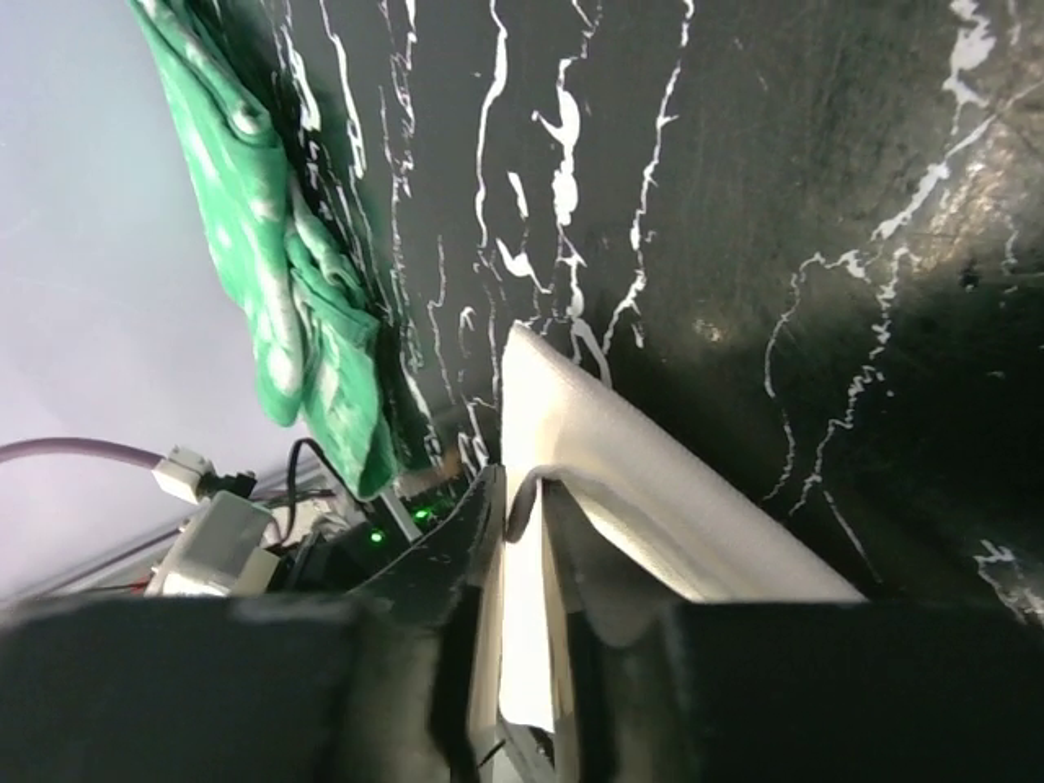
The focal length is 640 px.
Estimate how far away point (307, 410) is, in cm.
42.5
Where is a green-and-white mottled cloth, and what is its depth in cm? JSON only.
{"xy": [281, 265], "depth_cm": 33.2}
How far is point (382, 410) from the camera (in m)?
0.39
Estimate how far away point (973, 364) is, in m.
0.08
